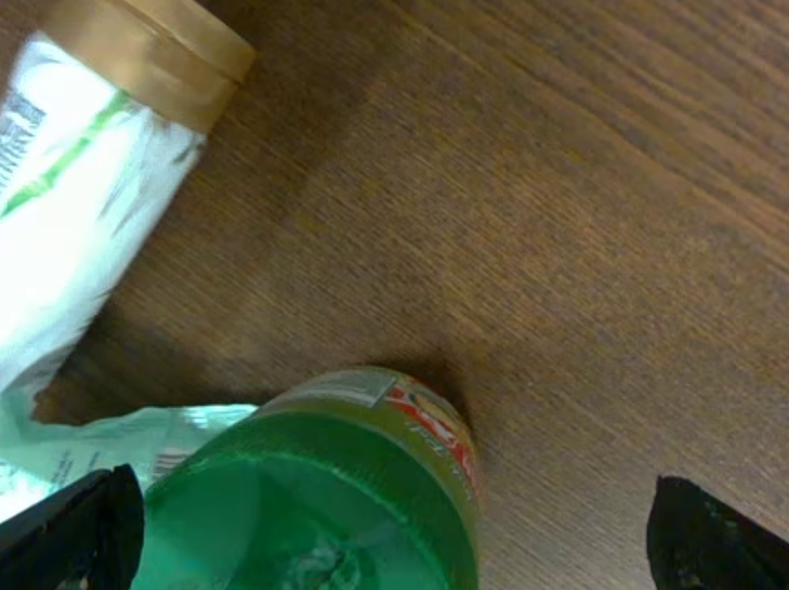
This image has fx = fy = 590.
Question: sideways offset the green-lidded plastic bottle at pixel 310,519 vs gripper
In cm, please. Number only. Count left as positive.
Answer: +1.1

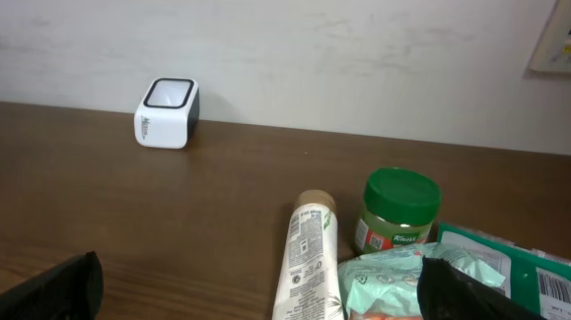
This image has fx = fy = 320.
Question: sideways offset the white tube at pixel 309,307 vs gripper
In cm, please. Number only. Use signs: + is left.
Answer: -4.2

